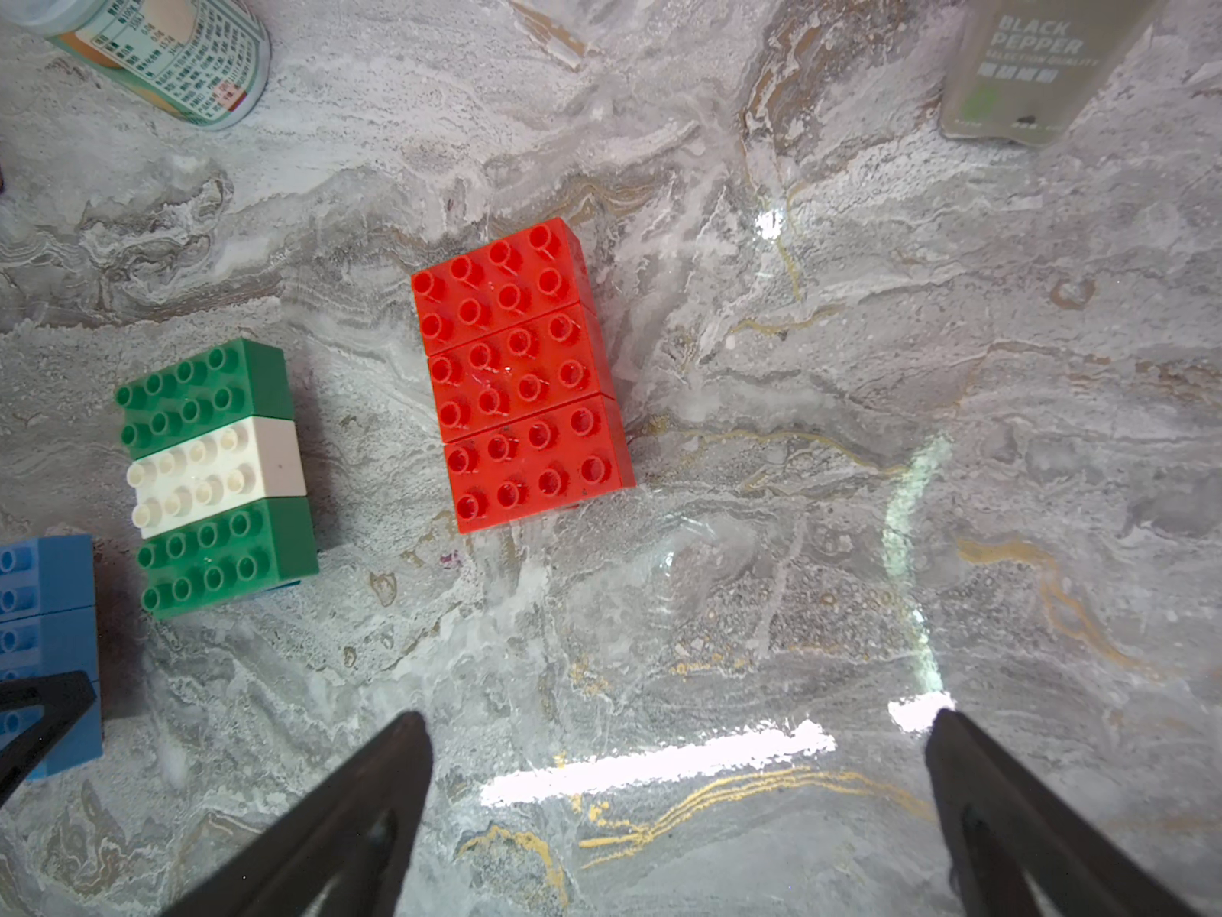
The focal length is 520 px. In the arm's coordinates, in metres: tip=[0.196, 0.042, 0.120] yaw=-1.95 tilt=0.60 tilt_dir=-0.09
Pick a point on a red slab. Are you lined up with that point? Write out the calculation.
Red slab: at (523, 374)
Where the gripper would land if it went straight down: (730, 619)
Error right in the image ≈ -0.072 m
Error up in the image ≈ 0.086 m
Image right, in the arm's axes = (cos(yaw), sin(yaw)) = (cos(-1.95), sin(-1.95)) = (-0.370, -0.929)
Image up, in the arm's axes = (-sin(yaw), cos(yaw)) = (0.929, -0.370)
Move = error right * image right + error up * image up = -0.072 * (-0.370, -0.929) + 0.086 * (0.929, -0.370) = (0.107, 0.035) m
New position = tip + move = (0.196, 0.042) + (0.107, 0.035) = (0.303, 0.077) m
Distance to move = sqrt(0.107^2 + 0.035^2) = 0.113 m
Lined up (within 0.02 m)? 0.113 >= 0.02, so no
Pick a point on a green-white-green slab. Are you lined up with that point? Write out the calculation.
Green-white-green slab: at (214, 476)
Where the gripper would land if it went straight down: (730, 619)
Error right in the image ≈ -0.207 m
Error up in the image ≈ 0.051 m
Image right, in the arm's axes = (cos(yaw), sin(yaw)) = (cos(-1.95), sin(-1.95)) = (-0.370, -0.929)
Image up, in the arm's axes = (-sin(yaw), cos(yaw)) = (0.929, -0.370)
Move = error right * image right + error up * image up = -0.207 * (-0.370, -0.929) + 0.051 * (0.929, -0.370) = (0.124, 0.173) m
New position = tip + move = (0.196, 0.042) + (0.124, 0.173) = (0.320, 0.215) m
Distance to move = sqrt(0.124^2 + 0.173^2) = 0.213 m
Lined up (within 0.02 m)? 0.213 >= 0.02, so no
